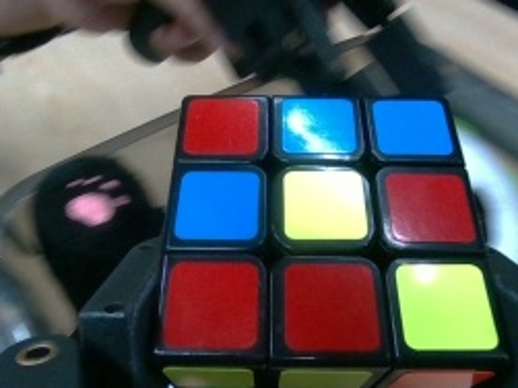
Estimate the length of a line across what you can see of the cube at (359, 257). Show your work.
True size ≈ 5.3 cm
Edges: (166, 257), (483, 257)
Size in pixels = 483 - 166 = 317 px
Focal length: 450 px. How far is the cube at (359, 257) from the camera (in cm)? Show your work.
Depth = focal length * true size / size in pixels = 450 * 5.3 / 317 = 7.5 cm
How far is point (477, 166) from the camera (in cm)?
21.2
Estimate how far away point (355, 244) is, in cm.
7.5
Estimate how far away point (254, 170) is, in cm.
8.2
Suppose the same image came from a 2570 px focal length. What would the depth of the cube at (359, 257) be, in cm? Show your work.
Depth = focal length * true size / size in pixels = 2570 * 5.3 / 317 = 43.0 cm
